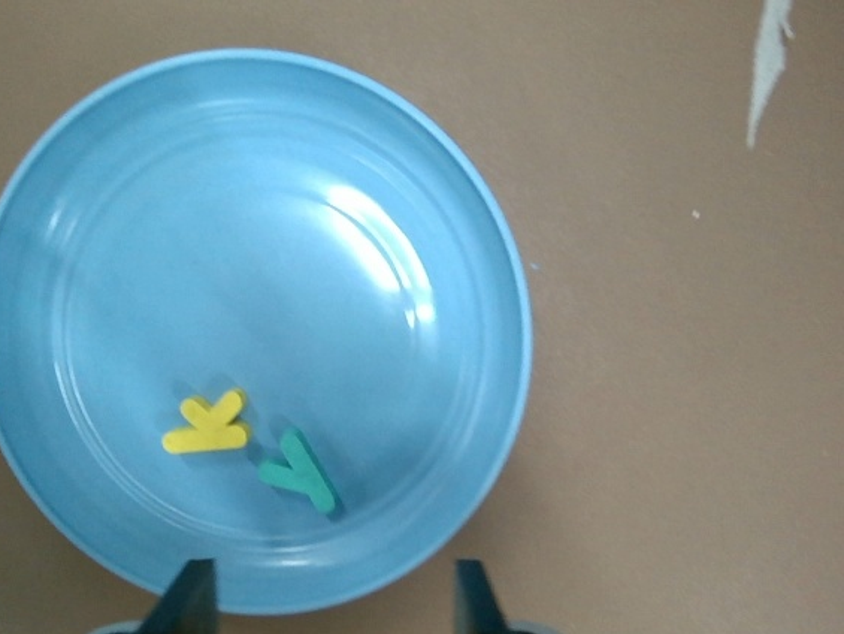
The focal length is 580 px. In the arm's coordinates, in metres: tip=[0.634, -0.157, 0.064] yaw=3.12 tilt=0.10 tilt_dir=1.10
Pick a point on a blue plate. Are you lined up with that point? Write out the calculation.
Blue plate: at (112, 225)
Going straight down, the gripper lands at: (350, 498)
Offset right in the picture ~ -0.085 m
Offset up in the picture ~ 0.105 m
Picture right, in the arm's axes = (cos(yaw), sin(yaw)) = (cos(3.12), sin(3.12)) = (-1.000, 0.022)
Picture up, in the arm's axes = (-sin(yaw), cos(yaw)) = (-0.022, -1.000)
Move = offset right * picture right + offset up * picture up = -0.085 * (-1.000, 0.022) + 0.105 * (-0.022, -1.000) = (0.083, -0.107) m
Target = tip + move = (0.634, -0.157) + (0.083, -0.107) = (0.717, -0.264) m
Distance to move = sqrt(0.083**2 + (-0.107)**2) = 0.135 m
Lined up (within 0.02 m)? 0.135 >= 0.02, so no
